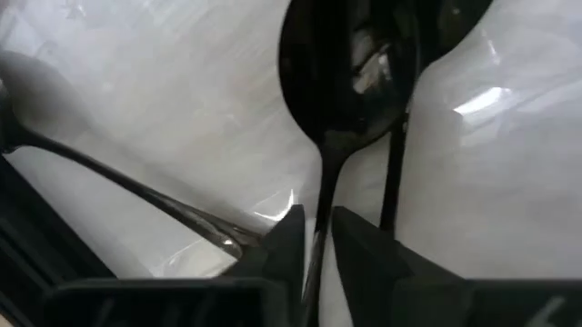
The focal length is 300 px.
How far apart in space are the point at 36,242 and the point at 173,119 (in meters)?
0.102

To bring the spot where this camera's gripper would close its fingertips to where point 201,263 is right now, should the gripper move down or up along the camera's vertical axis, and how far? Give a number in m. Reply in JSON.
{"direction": "down", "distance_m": 0.023}

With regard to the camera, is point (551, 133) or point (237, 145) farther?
point (237, 145)

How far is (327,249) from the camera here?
107 millimetres

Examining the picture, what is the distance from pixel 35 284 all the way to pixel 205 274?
0.096 meters

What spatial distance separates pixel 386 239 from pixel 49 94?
134 mm

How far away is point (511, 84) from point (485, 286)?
0.059 meters

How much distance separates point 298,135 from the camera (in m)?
0.093

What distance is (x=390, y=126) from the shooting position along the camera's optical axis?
8.4cm

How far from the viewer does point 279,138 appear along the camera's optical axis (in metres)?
0.095

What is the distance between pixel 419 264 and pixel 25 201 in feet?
0.566

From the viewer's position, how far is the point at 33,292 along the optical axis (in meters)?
0.149

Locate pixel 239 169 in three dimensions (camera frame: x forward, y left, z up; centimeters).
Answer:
(10.4, 1.9, -0.1)

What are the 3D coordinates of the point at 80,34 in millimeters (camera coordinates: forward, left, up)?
(100, 73, 46)

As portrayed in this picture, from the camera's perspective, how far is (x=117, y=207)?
0.128 metres

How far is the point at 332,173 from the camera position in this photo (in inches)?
3.75

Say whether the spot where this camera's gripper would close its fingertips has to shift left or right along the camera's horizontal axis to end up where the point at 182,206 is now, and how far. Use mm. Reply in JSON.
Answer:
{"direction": "left", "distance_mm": 54}

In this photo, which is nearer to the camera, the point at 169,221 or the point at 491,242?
the point at 491,242

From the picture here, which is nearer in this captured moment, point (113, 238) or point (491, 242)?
point (491, 242)

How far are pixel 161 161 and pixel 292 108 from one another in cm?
5.7

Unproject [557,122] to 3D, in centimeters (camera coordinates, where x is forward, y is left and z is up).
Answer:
(7.2, -6.5, 1.1)

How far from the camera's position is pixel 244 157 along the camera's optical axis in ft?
0.332

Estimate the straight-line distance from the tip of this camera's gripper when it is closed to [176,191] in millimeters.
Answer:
57

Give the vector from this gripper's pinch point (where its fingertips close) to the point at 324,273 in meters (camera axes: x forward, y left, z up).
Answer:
(0.002, -0.001, -0.022)

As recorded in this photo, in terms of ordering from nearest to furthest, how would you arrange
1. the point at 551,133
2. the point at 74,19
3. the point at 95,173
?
the point at 551,133
the point at 74,19
the point at 95,173

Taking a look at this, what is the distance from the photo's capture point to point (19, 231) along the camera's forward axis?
0.447 ft

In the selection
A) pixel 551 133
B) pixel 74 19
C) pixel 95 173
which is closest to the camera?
pixel 551 133
